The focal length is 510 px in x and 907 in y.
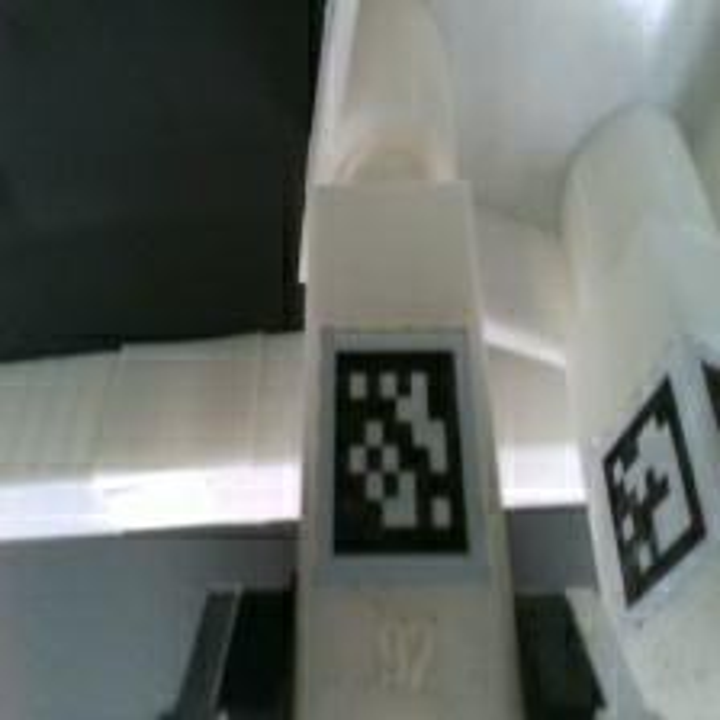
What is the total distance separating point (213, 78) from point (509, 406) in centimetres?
10.1

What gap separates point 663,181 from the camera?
0.13 metres

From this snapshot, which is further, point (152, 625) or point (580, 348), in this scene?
point (152, 625)

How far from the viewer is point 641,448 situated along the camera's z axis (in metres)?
0.11

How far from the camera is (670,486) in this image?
10.4 cm

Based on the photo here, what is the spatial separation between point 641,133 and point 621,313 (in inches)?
1.26

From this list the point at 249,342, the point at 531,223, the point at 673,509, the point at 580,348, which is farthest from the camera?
the point at 249,342

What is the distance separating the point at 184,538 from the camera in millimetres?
246

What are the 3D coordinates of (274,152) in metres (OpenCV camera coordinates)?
(-0.026, -0.032, 0.145)

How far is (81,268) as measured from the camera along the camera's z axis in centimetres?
16.6

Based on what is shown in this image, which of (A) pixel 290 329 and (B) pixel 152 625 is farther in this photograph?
(B) pixel 152 625

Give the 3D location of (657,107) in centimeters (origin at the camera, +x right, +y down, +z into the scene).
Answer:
(7.9, -3.8, 13.8)

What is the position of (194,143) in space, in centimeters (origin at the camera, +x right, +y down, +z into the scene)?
(-4.8, -3.4, 14.4)

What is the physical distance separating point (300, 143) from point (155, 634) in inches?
8.92

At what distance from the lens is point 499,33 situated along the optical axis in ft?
0.42

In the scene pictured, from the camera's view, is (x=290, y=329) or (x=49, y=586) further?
(x=49, y=586)

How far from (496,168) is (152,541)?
191mm

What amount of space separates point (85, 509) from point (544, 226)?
0.527 feet

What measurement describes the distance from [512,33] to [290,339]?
9.1cm

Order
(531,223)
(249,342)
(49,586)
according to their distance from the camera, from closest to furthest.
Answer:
(531,223), (249,342), (49,586)

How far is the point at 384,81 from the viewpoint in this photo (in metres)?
0.10

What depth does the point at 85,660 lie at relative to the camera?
320mm

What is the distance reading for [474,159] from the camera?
0.481ft
